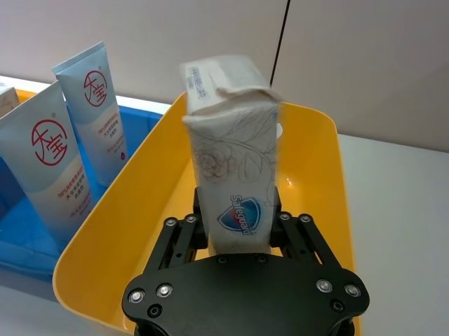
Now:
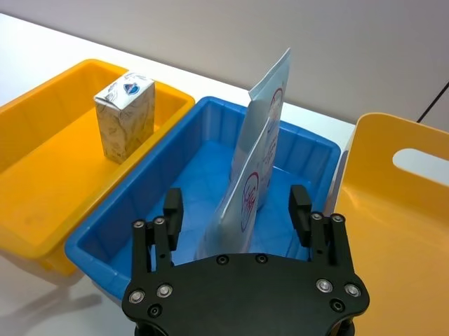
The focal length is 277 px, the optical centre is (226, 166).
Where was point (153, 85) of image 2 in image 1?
[13, 90]
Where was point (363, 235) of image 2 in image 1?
hidden
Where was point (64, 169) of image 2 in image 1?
out of view
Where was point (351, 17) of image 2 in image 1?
[181, 27]
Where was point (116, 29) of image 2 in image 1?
out of view
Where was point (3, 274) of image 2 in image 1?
out of view
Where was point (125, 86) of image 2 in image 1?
out of view
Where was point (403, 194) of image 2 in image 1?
hidden
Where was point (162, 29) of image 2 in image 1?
[40, 51]
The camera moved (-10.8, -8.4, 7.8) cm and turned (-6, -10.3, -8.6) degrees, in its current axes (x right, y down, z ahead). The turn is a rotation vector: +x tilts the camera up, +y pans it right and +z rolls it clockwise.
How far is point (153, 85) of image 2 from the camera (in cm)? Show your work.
In image 1: (13, 90)
Lens distortion: small
Corrected for the turn = (13, 90) rotated by (6, 10.3, 8.6) degrees = (91, 42)
Shift in x = 91 - 153 = -62 px
Pixels from centre = 91 - 226 = -135 px
Depth = (focal length · move right - pixels from centre · move ahead) / shift = (277 · (-10.8) - (-135) · 7.8) / (-62) = (-2991.6 - (-1053)) / (-62) = -1938.6 / (-62) = 31.3 cm
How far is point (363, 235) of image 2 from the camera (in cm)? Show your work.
In image 1: hidden, so can't triangulate
Depth by eye ≈ 30.7 cm
